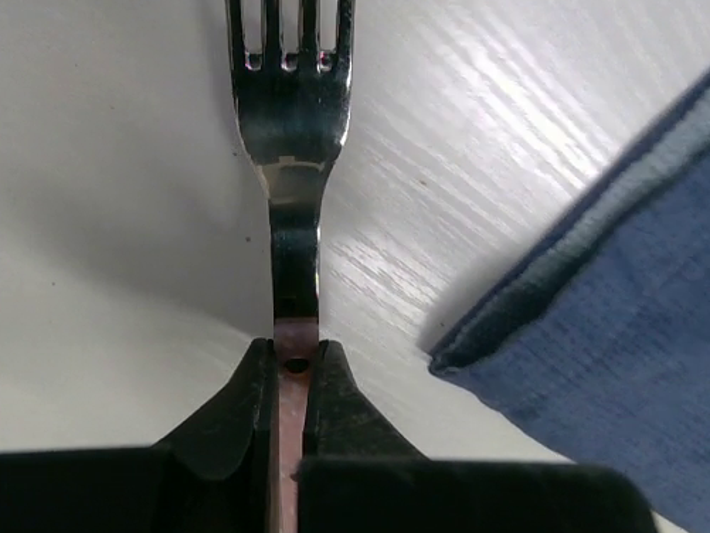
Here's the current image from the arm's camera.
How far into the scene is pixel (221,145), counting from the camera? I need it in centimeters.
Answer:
The camera is 12.0 cm from pixel (221,145).
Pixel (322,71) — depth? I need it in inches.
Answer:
4.3 in or so.
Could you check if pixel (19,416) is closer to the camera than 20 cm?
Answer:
Yes
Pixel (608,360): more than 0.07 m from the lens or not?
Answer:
Yes
